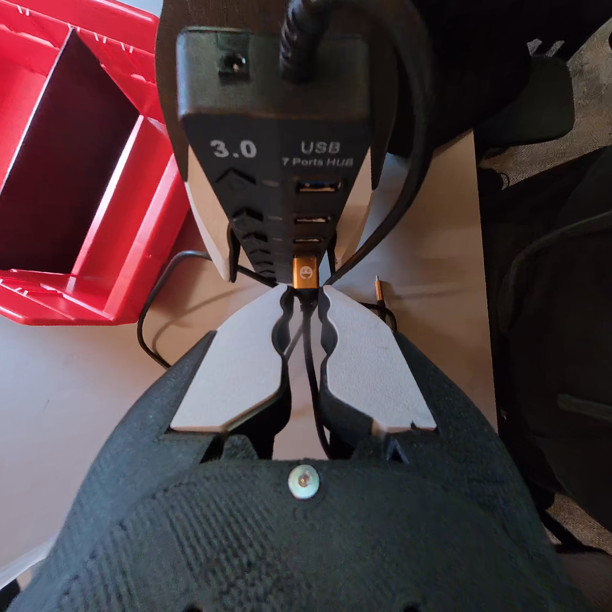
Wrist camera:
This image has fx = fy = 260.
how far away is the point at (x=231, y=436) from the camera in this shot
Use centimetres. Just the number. 6.1
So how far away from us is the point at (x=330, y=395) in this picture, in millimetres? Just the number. 71
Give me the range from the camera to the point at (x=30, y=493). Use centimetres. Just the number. 26.9
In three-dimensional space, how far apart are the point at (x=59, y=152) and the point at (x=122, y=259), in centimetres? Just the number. 9.7
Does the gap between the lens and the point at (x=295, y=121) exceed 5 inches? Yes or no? No
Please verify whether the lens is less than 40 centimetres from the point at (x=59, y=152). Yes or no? Yes
